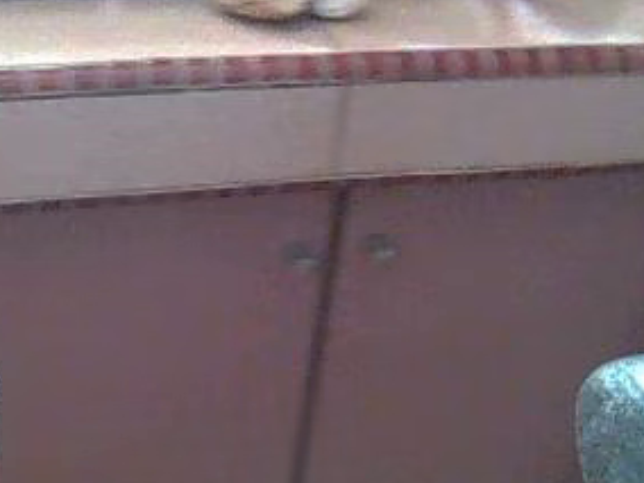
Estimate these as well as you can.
the spot at [354, 214] camera distance:
63.5 cm
depth reading for the spot at [638, 366]:
9.6 cm
the spot at [268, 320] z distance from camera:
66.3 cm
the spot at [354, 214] / the spot at [268, 320] distance:
10.1 cm
nearer item, the spot at [558, 132] vs the spot at [252, 62]:
The spot at [252, 62]
the spot at [230, 205] camera distance:
59.9 cm
camera depth of the spot at [597, 112]:
59.2 cm
